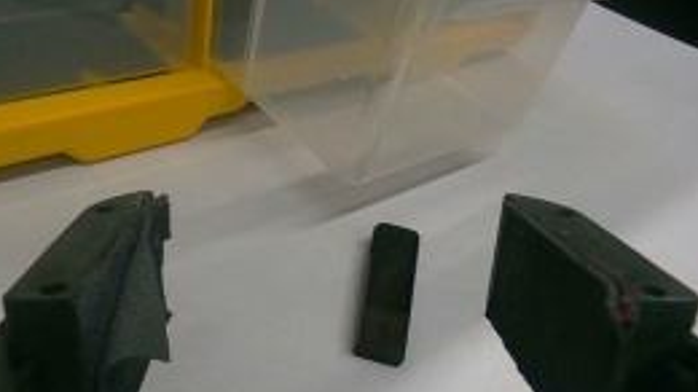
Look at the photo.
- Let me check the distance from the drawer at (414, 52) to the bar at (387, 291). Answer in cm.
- around 8 cm
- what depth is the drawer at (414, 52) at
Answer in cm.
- around 18 cm
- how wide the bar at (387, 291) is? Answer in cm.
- around 2 cm
